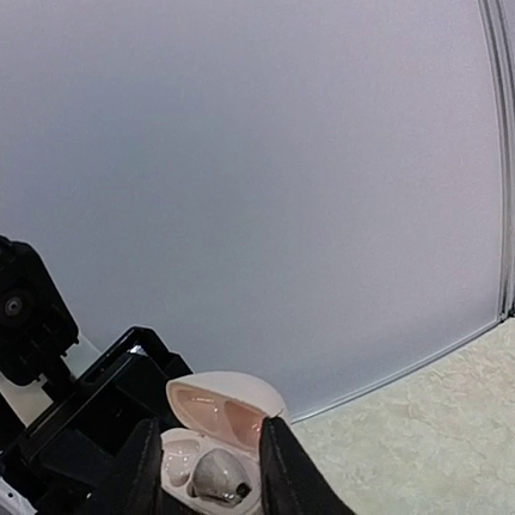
1. What's the left-right, up-down, front-back correction to get the jaws on the earbud at column 220, row 479, in centimetres?
Right 0.2 cm, down 0.8 cm and back 0.8 cm.
2. Given the gripper's current pointing direction, how far ahead of the fingertips is the case at column 228, row 402, in centimetres?
1.2 cm.
3. How much left-right adjustment before the fingers are lined up with the case at column 228, row 402, in centimetres?
Right 0.5 cm.
